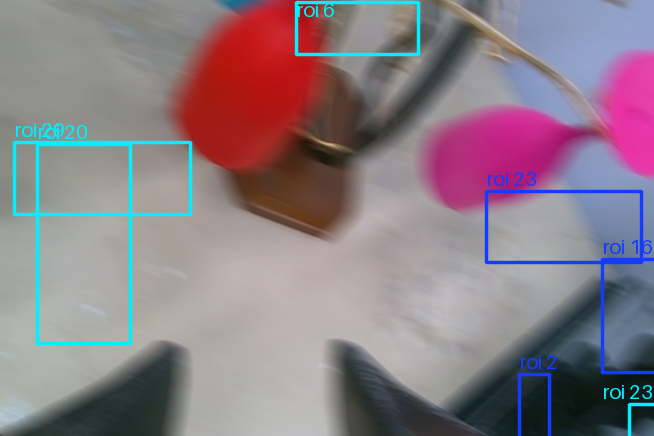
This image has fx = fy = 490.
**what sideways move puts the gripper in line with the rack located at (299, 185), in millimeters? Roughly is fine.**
Estimate: 24 millimeters to the right.

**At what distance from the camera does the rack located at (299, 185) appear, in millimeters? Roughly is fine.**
I'd say 476 millimeters.

